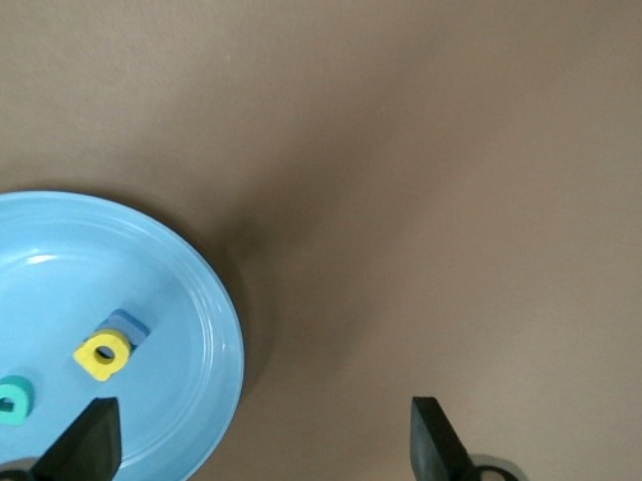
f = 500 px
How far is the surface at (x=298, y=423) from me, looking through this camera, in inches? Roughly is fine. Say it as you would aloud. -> Thirteen inches
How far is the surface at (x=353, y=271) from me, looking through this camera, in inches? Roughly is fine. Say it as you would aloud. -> Twelve inches
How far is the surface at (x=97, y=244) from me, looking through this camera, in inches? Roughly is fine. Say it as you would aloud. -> Ten inches
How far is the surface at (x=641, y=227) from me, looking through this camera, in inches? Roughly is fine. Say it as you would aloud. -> Fourteen inches
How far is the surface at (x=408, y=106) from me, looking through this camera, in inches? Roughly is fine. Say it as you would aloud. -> Twelve inches
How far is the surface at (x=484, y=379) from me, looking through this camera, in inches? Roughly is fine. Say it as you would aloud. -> Fourteen inches
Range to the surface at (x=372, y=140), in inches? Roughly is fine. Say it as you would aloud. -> Twelve inches
